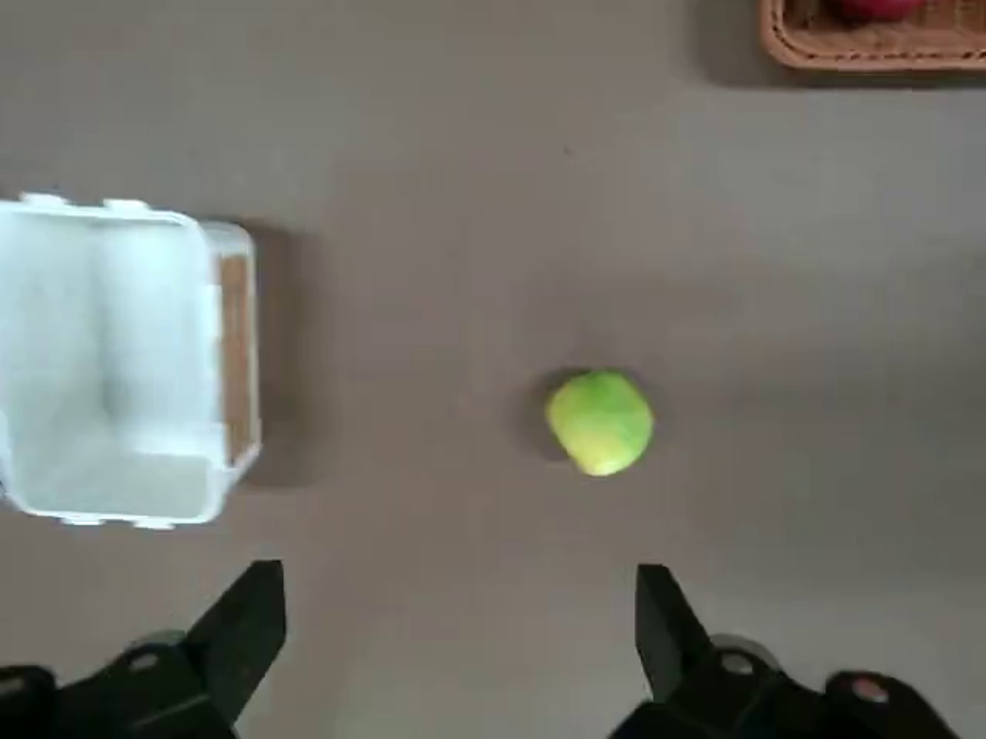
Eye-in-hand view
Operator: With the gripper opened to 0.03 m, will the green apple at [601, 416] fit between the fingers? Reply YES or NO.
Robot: NO
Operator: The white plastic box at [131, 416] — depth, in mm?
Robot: Approx. 513 mm
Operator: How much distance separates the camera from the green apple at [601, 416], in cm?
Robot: Approx. 45.5 cm
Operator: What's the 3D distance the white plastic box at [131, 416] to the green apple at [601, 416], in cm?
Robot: Approx. 39.9 cm
